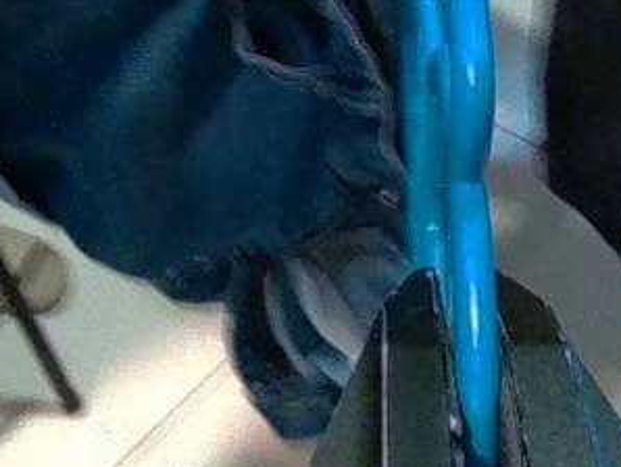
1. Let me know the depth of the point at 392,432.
7.7 centimeters
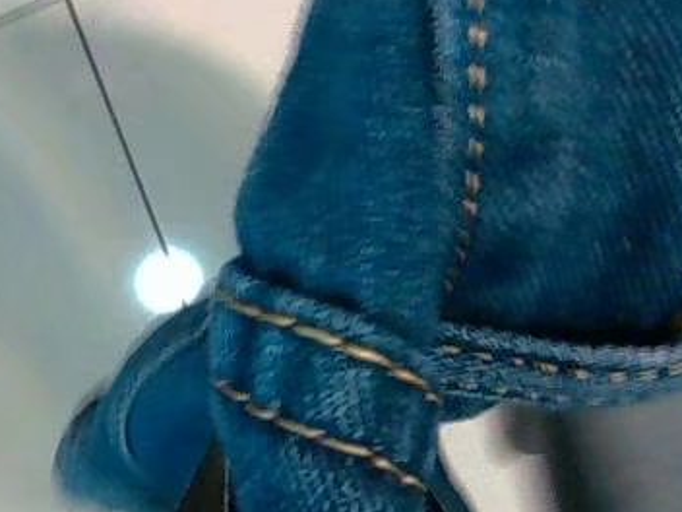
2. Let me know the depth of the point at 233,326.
7.3 centimeters
